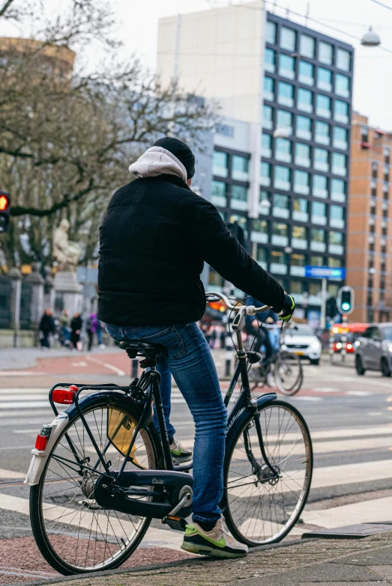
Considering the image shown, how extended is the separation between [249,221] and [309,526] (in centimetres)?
1814

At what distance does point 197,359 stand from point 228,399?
0.59m

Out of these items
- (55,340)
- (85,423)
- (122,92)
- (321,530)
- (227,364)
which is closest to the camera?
(85,423)

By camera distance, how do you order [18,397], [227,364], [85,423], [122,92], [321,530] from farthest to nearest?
[122,92], [227,364], [18,397], [321,530], [85,423]

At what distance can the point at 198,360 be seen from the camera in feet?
13.1

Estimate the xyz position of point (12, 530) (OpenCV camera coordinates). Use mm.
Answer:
(-930, 1207, 4793)

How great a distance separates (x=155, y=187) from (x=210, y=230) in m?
0.30

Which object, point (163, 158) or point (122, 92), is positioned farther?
point (122, 92)

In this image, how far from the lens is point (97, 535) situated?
396cm

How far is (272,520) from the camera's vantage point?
15.9ft

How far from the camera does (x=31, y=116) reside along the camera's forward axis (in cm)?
2531

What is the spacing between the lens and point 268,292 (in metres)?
4.12

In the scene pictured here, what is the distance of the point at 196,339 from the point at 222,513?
868 mm

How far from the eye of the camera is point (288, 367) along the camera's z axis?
54.7 feet

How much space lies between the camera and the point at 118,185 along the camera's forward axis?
92.3 feet

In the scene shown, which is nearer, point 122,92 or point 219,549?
point 219,549

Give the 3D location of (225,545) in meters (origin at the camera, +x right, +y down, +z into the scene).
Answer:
(0.13, 1.08, 4.06)

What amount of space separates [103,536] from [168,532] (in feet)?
4.34

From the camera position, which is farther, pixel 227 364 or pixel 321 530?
pixel 227 364

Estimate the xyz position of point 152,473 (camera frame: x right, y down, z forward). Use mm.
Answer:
(-184, 766, 4016)

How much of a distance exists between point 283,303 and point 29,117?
20365 millimetres

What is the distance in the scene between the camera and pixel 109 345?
51812 mm

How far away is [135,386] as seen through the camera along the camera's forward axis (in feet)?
13.0
